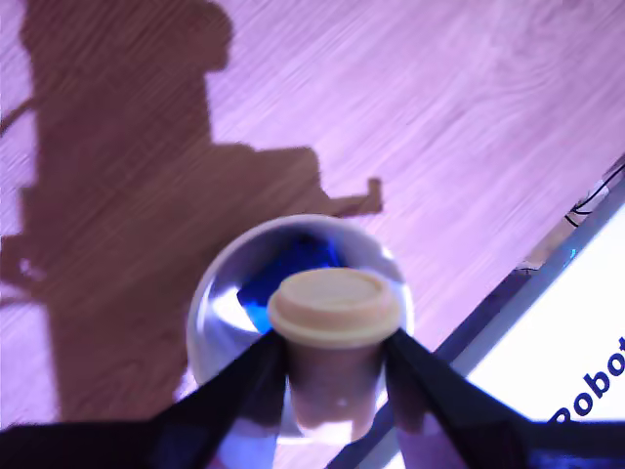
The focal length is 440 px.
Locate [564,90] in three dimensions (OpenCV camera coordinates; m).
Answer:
(0.152, -0.090, 0.270)

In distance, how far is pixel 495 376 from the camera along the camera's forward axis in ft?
0.894

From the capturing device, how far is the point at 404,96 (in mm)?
243

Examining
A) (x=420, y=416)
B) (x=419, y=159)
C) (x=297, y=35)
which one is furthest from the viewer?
(x=419, y=159)

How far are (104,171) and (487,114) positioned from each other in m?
0.209

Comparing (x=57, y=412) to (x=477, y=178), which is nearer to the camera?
(x=57, y=412)

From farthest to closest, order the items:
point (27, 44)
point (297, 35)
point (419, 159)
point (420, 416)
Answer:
point (419, 159), point (297, 35), point (27, 44), point (420, 416)

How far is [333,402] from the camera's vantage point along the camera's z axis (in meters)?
0.117

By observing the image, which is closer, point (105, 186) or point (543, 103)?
point (105, 186)

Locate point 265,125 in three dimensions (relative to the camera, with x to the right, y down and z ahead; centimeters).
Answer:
(-2.6, -5.7, 22.5)

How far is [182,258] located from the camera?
0.218 meters

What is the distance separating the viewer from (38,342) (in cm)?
20.4

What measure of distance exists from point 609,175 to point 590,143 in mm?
27

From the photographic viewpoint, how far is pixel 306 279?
0.125 metres

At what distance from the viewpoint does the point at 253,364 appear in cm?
10.0

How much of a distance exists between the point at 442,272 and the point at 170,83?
0.177m

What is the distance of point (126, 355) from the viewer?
214mm

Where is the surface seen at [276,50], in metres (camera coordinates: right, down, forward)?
(-0.020, -0.095, 0.224)

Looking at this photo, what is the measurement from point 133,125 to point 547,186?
0.778ft

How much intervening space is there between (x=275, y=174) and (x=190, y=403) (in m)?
0.157

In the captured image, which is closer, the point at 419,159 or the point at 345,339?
the point at 345,339

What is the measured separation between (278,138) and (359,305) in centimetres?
13.9

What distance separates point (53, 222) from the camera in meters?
0.202
